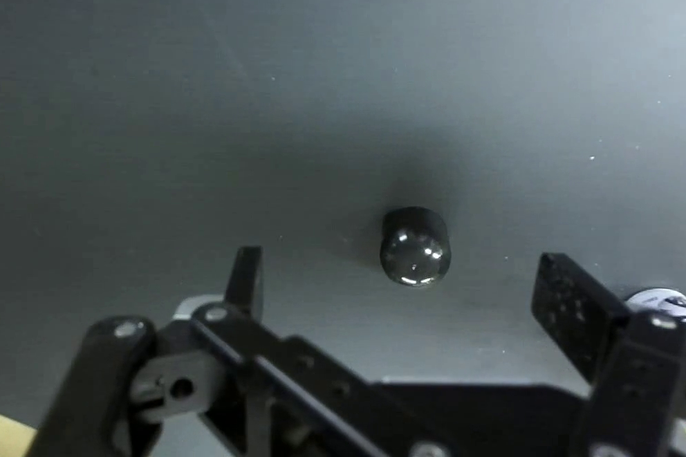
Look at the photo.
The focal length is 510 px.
**Find the depth of the table @ <103, 117>. I need it in centimeters.**
42.5

**For a two-finger grasp, how wide is the black lid @ <415, 248>? I need it in centimeters.**
4.9

**How far does the camera sit from the black lid @ <415, 248>? I need it in centimeters.**
35.8

